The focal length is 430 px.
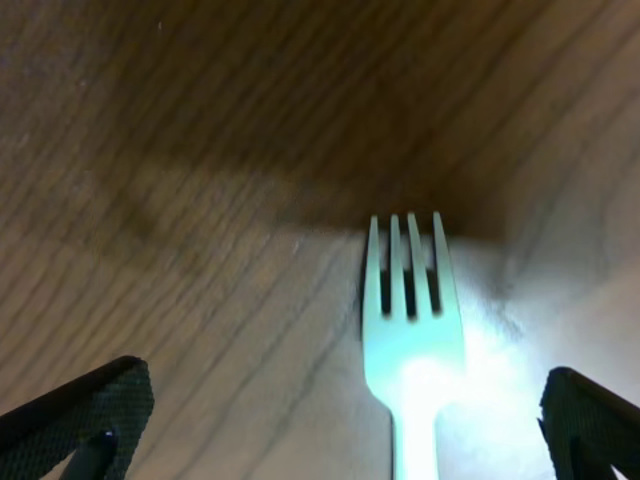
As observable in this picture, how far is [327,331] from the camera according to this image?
0.395 ft

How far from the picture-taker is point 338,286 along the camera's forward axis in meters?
0.115

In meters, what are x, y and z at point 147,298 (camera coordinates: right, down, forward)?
(-0.048, 0.016, 0.124)

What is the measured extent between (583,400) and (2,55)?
148 millimetres

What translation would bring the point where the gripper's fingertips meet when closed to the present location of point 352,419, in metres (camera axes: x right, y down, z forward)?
(0.005, 0.019, 0.035)

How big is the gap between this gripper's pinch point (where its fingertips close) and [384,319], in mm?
21

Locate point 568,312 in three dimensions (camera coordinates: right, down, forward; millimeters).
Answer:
(65, 19, 109)

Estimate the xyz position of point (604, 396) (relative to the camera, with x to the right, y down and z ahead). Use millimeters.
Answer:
(51, 28, 75)

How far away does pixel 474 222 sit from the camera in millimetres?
105

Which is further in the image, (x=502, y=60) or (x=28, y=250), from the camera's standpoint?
(x=28, y=250)

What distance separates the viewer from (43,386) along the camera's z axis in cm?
14.1

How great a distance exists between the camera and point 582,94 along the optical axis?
0.302 ft

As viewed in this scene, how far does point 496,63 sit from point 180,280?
9.6cm

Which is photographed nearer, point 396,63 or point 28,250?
point 396,63

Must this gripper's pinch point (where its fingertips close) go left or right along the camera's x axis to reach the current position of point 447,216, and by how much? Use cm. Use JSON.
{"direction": "right", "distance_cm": 2.7}

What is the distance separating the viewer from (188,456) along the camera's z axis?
143mm

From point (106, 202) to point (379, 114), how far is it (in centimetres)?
7.4

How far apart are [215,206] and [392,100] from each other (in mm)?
51

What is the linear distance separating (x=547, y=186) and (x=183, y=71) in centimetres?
9.0

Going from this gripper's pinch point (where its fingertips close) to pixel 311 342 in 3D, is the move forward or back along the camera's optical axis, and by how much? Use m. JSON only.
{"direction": "forward", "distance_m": 0.027}

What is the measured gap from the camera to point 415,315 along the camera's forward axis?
10.4 centimetres

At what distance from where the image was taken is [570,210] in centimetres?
10.1

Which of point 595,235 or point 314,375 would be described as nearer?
point 595,235

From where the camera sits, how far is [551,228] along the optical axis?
0.337 feet

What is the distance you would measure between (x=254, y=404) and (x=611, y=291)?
0.343 feet
